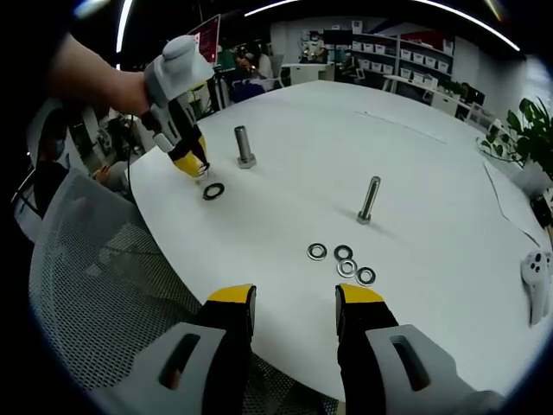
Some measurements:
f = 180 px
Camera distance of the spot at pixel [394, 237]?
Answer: 18.2 centimeters
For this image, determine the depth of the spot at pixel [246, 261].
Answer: 17.9 centimeters
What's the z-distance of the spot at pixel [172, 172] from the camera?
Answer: 32.0 centimeters
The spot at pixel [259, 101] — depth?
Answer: 61.6 centimeters
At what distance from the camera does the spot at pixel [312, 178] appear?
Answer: 26.2 centimeters
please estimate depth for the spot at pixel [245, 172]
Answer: 28.7 centimeters
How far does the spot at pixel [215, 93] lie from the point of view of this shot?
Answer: 73.1 centimeters
